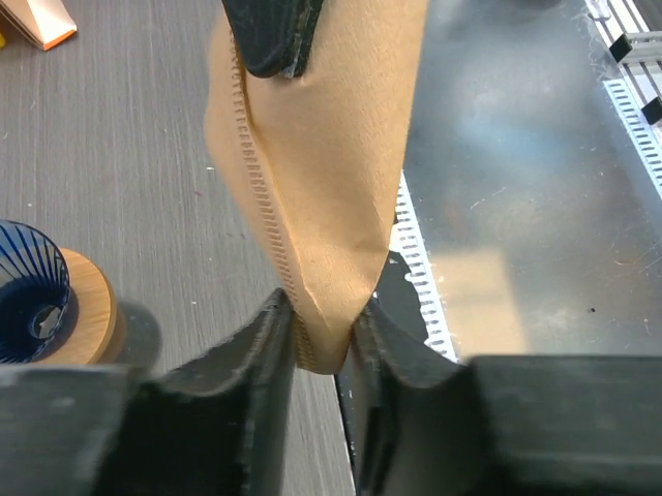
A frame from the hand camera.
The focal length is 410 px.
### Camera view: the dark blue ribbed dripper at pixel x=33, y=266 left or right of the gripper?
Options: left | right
left

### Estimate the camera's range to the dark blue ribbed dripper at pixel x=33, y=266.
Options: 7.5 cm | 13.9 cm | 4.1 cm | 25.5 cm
25.5 cm

